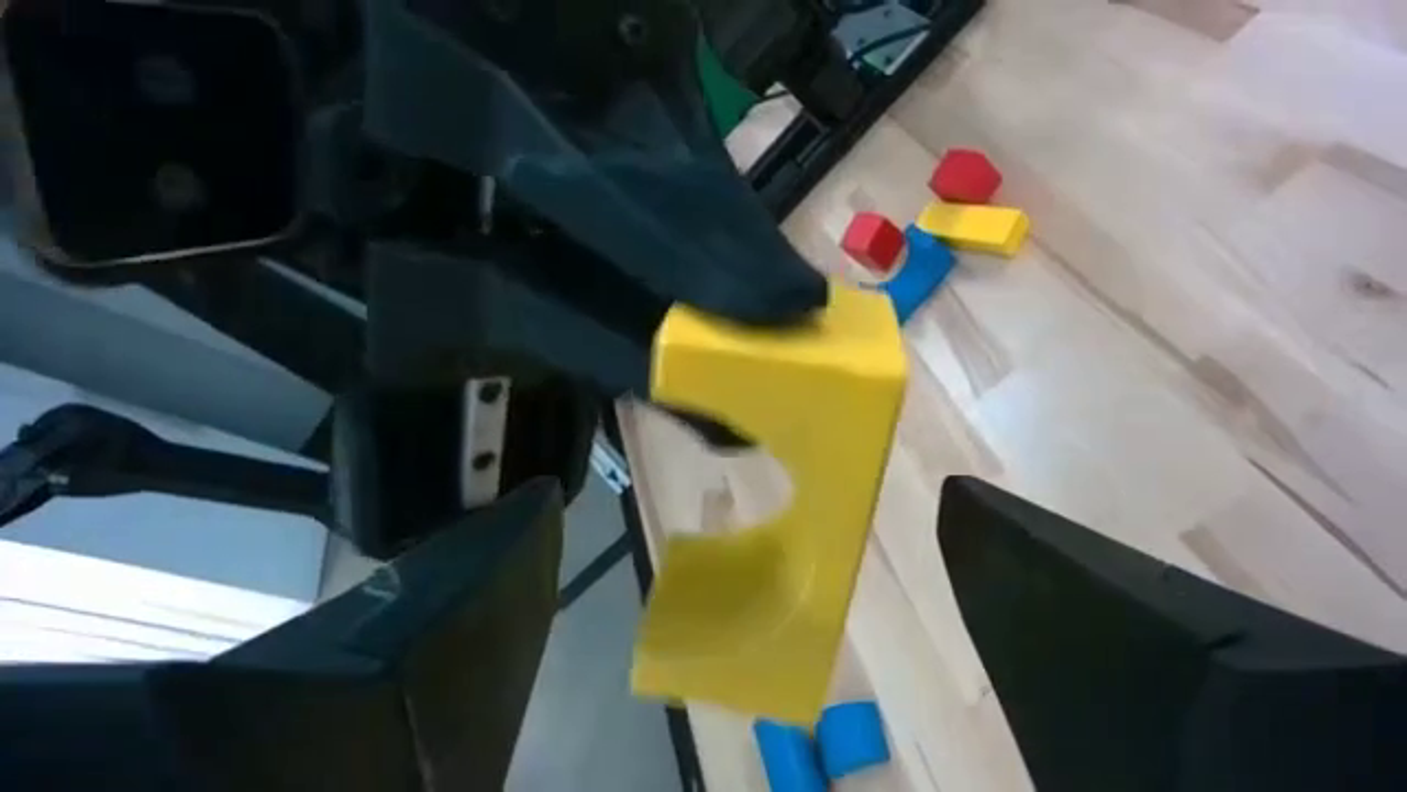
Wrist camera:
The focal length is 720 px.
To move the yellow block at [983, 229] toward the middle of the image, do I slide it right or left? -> left
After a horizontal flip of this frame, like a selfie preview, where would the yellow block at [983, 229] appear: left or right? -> left
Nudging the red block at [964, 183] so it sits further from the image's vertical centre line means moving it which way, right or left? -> right
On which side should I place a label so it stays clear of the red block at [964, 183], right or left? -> left
